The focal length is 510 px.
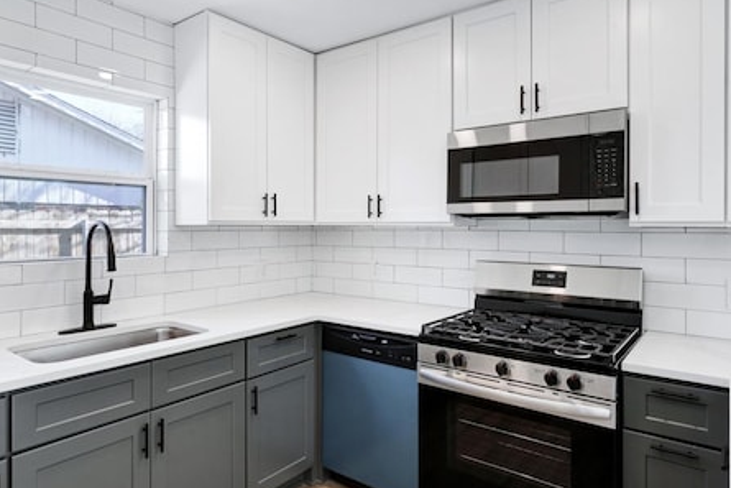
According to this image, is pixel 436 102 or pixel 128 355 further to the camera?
pixel 436 102

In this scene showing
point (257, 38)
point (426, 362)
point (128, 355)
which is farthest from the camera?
point (257, 38)

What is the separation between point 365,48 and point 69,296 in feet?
6.64

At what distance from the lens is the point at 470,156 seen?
2491 millimetres

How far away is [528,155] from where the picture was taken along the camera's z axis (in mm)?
2329

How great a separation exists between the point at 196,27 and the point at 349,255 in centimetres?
167

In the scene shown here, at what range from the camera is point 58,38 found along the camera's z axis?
7.19 ft

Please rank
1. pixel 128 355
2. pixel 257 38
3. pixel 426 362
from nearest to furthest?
pixel 128 355
pixel 426 362
pixel 257 38

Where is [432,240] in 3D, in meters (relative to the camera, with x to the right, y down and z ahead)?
(0.39, -0.02, 3.05)

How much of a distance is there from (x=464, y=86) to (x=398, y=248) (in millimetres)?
1085

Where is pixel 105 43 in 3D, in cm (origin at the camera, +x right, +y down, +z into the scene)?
(-126, -97, 238)

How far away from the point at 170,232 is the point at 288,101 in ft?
3.33

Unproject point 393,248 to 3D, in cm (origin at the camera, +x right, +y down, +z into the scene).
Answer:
(17, 3, 322)

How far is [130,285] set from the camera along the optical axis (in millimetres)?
2514

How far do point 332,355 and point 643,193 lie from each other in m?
1.62

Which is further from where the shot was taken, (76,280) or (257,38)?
(257,38)

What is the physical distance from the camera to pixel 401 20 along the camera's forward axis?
2.67m

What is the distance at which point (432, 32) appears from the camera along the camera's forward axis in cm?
264

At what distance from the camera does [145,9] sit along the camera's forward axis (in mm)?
2448

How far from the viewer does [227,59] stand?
259cm

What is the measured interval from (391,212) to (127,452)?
5.54 feet

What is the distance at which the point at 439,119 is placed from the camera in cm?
264
